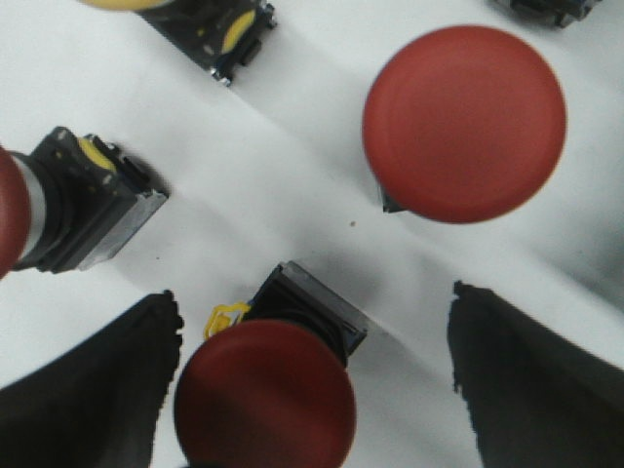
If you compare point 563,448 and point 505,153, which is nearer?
point 563,448

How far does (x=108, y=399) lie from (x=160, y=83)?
0.410 feet

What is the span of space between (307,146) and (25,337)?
0.423 feet

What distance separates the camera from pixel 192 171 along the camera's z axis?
175mm

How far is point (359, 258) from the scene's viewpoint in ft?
0.56

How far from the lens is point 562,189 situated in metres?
0.16

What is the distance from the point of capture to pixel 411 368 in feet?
0.56

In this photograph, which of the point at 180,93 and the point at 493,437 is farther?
the point at 180,93

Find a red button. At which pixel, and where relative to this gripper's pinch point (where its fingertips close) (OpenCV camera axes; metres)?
(266, 395), offset (-0.009, 0.004, -0.017)

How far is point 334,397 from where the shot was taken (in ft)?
0.32

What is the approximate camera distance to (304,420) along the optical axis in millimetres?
98

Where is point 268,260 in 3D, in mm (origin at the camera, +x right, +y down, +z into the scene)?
(-16, 17, 174)

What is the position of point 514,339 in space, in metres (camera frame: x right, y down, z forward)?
(0.036, 0.023, 0.087)

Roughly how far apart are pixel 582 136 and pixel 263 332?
12.9 cm

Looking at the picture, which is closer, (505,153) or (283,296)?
(505,153)

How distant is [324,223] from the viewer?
171mm

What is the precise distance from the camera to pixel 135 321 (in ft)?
0.31

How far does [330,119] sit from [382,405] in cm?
10.3
